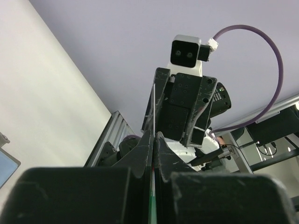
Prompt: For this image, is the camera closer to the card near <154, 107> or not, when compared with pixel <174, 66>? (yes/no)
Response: Yes

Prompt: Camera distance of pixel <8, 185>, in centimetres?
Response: 29cm

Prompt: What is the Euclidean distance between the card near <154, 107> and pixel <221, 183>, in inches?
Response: 8in

